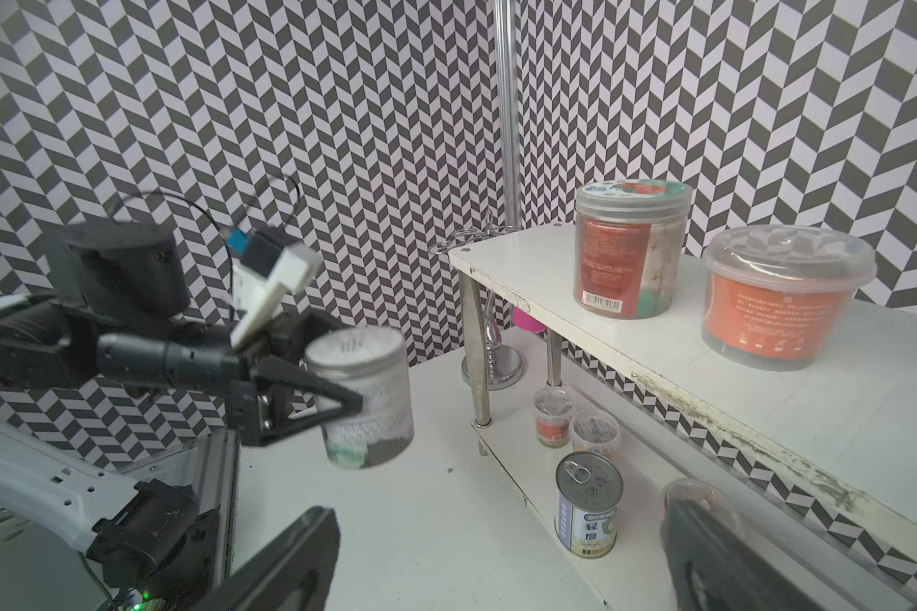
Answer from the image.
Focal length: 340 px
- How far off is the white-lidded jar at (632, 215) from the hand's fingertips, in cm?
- approx. 21.3 centimetres
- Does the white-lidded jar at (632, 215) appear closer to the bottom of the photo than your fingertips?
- no
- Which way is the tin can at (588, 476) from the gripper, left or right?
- right
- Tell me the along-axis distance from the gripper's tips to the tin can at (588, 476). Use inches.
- approx. 8.5 inches
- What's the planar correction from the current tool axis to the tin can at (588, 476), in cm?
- right: 12.0 centimetres, then down: 23.8 centimetres
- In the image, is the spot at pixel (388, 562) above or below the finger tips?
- below
